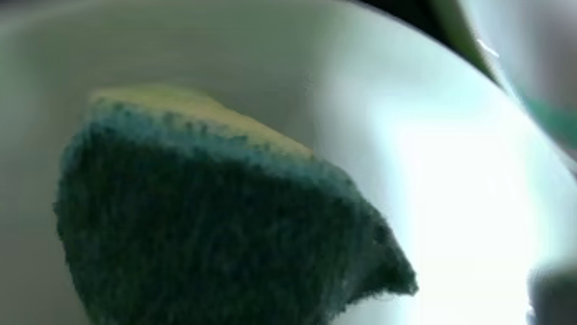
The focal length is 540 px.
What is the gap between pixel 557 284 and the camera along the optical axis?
12.5cm

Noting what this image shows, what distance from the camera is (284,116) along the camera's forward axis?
0.107m

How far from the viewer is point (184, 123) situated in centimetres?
7.1

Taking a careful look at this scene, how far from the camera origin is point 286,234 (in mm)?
69

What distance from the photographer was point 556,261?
12.4 cm

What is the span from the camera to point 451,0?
4.92 inches

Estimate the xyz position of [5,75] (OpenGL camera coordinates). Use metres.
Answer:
(-0.046, 0.014, -0.082)

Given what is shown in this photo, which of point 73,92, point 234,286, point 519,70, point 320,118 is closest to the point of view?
point 234,286

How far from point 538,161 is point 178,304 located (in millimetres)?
85

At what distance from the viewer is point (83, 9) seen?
0.279ft

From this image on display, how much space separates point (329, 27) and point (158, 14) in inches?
1.22

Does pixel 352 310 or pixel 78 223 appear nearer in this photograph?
pixel 78 223

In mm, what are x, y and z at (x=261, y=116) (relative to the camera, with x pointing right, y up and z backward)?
(-6, 9, -105)

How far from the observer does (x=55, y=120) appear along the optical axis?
87 mm

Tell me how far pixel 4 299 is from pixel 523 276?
10.7 centimetres

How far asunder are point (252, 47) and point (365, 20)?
0.070 feet

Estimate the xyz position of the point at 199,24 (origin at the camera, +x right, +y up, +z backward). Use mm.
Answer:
(-16, 24, -93)

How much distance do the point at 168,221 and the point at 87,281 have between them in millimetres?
14

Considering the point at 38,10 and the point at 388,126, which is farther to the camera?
the point at 388,126

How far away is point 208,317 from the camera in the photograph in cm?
6.6

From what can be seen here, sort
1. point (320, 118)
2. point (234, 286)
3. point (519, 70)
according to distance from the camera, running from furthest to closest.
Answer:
point (519, 70)
point (320, 118)
point (234, 286)

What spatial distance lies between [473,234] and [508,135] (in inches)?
0.88
